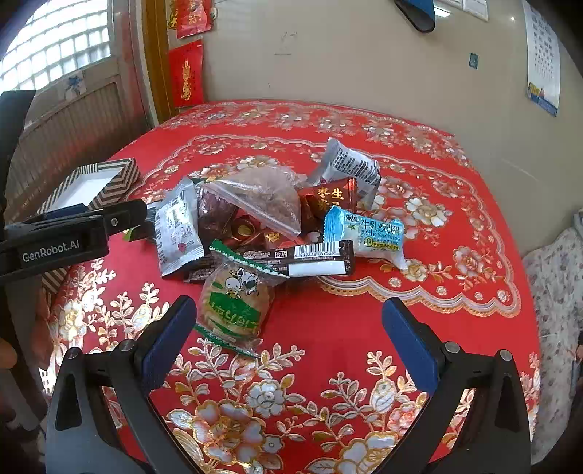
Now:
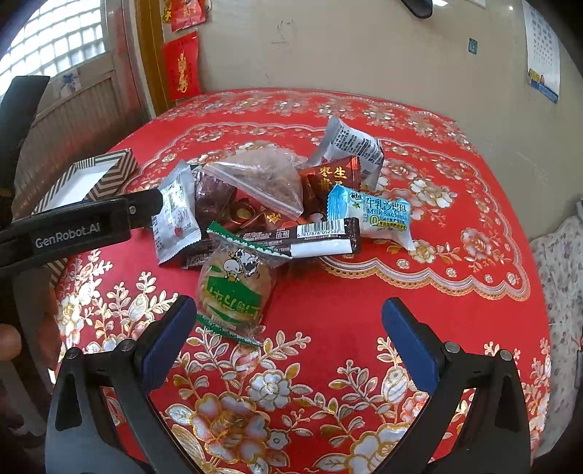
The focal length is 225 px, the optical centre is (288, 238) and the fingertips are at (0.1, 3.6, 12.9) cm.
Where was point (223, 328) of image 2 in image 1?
[224, 340]
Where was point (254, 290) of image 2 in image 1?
[253, 307]
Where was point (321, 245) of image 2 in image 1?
[317, 265]
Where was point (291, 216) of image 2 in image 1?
[289, 235]
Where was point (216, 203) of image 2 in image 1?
[218, 220]
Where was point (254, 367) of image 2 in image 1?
[251, 376]
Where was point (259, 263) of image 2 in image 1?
[259, 282]
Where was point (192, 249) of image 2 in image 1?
[195, 265]
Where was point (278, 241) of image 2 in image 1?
[276, 260]
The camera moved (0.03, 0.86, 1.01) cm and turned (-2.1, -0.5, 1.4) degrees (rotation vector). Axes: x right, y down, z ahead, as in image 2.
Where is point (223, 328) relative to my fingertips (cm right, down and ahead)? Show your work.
In image 1: (224, 340)
Lens distortion: too large to triangulate
Estimated depth: about 13.4 cm
Right of the camera: about -4.2 cm
Down from the camera: about 5.8 cm
From the fingertips = (right, down, depth) - fingertips = (-4.2, 5.8, 13.4) - (0.1, 3.6, 12.9) = (-4.3, 2.2, 0.5) cm
Would closing now pinch that exact spot? no
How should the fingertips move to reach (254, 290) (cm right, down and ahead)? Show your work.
In image 1: (253, 307)
Lens distortion: small
With the camera's turn undone = (253, 307) rotated by (2.1, 0.5, -1.4) degrees = (257, 299)
Shift in y = 299 - 290 = 9 px, too small to triangulate
Estimated depth: about 13.2 cm
Right of the camera = (x - centre x) * depth / focal length = (254 - 288) * 13.2 / 225 = -2.0 cm
Down from the camera = (y - centre y) * depth / focal length = (290 - 238) * 13.2 / 225 = 3.1 cm
From the fingertips = (right, down, depth) - fingertips = (-2.0, 3.1, 13.2) - (0.1, 3.6, 12.9) = (-2.1, -0.5, 0.3) cm
Would closing now pinch that exact spot? maybe
